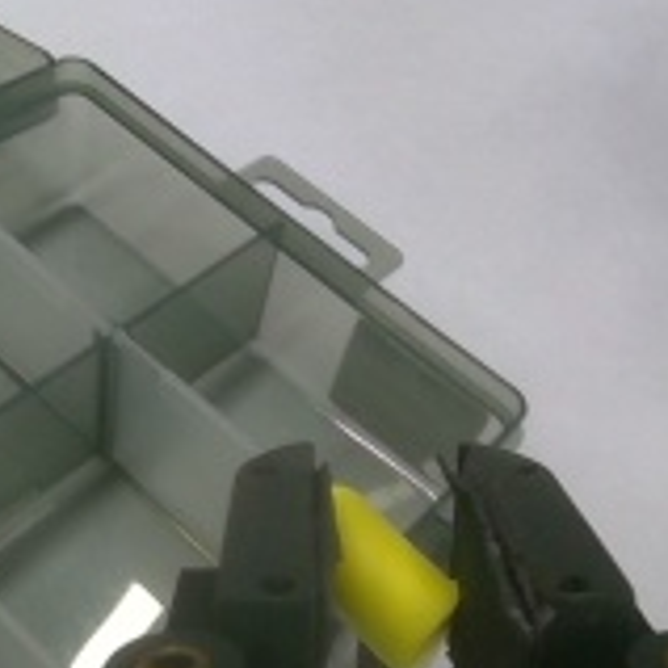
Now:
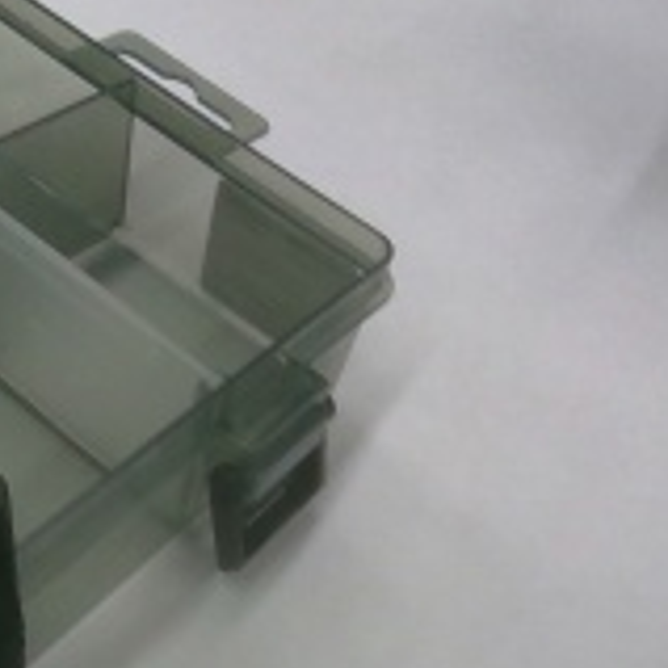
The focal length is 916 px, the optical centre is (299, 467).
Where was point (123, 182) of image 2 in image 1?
[262, 303]
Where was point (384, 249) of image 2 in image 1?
[519, 405]
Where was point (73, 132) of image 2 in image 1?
[227, 278]
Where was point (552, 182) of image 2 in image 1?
[652, 269]
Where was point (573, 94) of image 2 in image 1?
out of view
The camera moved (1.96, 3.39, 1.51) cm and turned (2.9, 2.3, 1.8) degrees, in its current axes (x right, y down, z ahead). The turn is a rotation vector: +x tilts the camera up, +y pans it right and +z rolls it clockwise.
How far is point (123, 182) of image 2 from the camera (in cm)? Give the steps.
Match in image 1: (262, 303)
Lens distortion: small
Without the rotation = (262, 303) rotated by (-2.9, -2.3, -1.8) degrees = (221, 352)
Parallax in y = 352 - 182 = 170 px
Pixels from centre = 352 - 467 = -115 px
Depth = (focal length * move down - pixels from centre * move ahead) / parallax = (916 * 3.39 - (-115) * 1.51) / 170 = (3105.24 - (-173.65)) / 170 = 3278.89 / 170 = 19.3 cm
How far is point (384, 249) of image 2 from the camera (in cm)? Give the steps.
Match in image 1: (519, 405)
Lens distortion: small
Without the rotation = (519, 405) rotated by (-2.9, -2.3, -1.8) degrees = (479, 446)
Parallax in y = 446 - 249 = 197 px
Pixels from centre = 446 - 467 = -21 px
Depth = (focal length * move down - pixels from centre * move ahead) / parallax = (916 * 3.39 - (-21) * 1.51) / 197 = (3105.24 - (-31.71)) / 197 = 3136.95 / 197 = 15.9 cm
